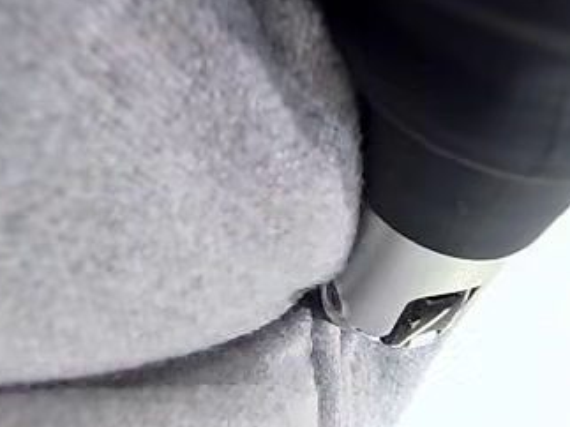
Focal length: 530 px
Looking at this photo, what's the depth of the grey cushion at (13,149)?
Estimated at 0.045 m.

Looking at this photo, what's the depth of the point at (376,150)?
Estimated at 0.064 m.

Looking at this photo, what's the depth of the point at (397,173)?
Estimated at 0.064 m.

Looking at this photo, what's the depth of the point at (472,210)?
Estimated at 0.064 m.

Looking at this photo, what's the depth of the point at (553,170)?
Estimated at 0.059 m.

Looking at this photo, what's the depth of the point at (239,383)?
Estimated at 0.076 m.

